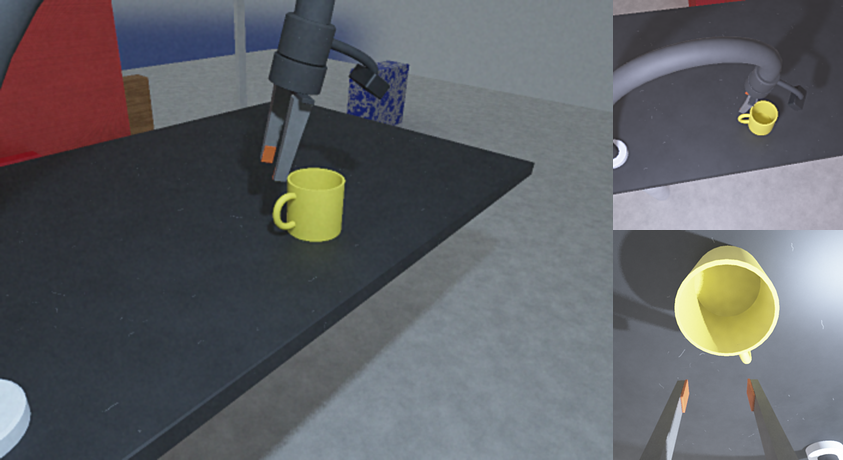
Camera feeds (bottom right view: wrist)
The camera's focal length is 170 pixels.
Who's closer to the camera, the point at column 681, row 353 or the mug at column 727, row 303? mug at column 727, row 303
please estimate depth for the point at column 771, row 394
Report lengths in inches. Digits only. 13.0
Find the distance between the point at column 669, row 291 and the camera. Report lengths in inches. Digits only. 8.3
Distance, the mug at column 727, row 303 to the point at column 630, row 374? Report lengths in inches. Digits only. 8.7
How far into the scene is the point at column 808, row 338, counting from the camera? Report lengths in inches. Digits only. 9.9
Along the viewing direction, how far away is the point at column 732, row 431? Report lengths in inches. Digits only. 16.2
